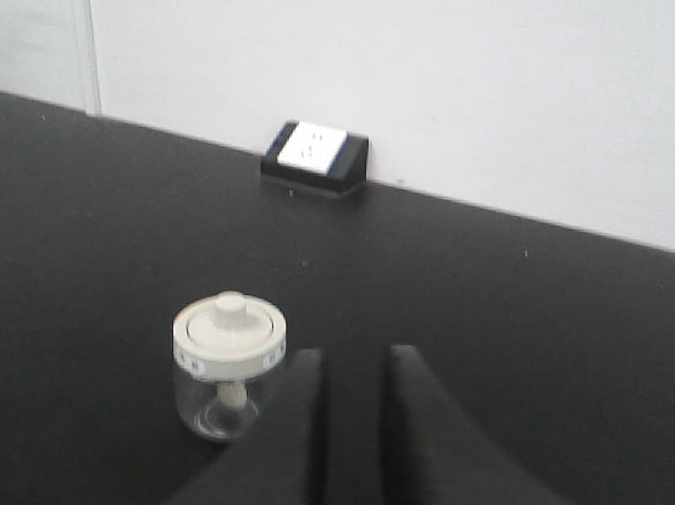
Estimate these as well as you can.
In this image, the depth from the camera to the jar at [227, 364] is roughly 16.0 inches.
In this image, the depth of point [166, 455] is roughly 17.2 inches.
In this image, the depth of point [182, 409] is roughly 17.8 inches.
